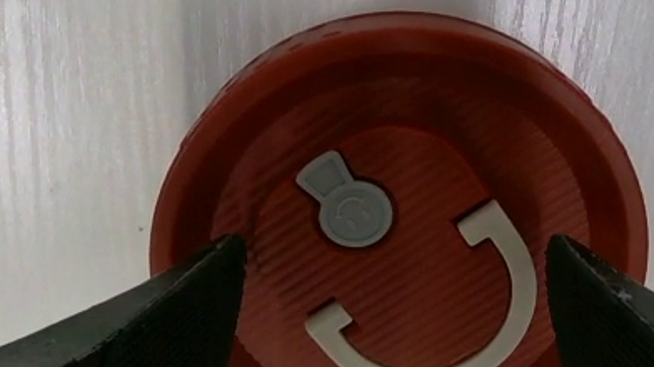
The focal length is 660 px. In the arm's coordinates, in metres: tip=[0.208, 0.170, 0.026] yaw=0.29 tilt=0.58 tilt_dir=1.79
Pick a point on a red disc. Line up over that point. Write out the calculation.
Red disc: at (442, 114)
Where the gripper would land: (390, 237)
Gap right in the image ≈ 0.012 m
Gap up in the image ≈ 0.029 m
Image right, in the arm's axes = (cos(yaw), sin(yaw)) = (cos(0.29), sin(0.29)) = (0.958, 0.286)
Image up, in the arm's axes = (-sin(yaw), cos(yaw)) = (-0.286, 0.958)
Move = gap right × image right + gap up × image up = 0.012 × (0.958, 0.286) + 0.029 × (-0.286, 0.958) = (0.003, 0.031) m
Goal = tip + move = (0.208, 0.170) + (0.003, 0.031) = (0.211, 0.201) m
Length of the move = √(0.003² + 0.031²) = 0.031 m
Already lined up (within 0.02 m)? 0.031 ≥ 0.02, so no
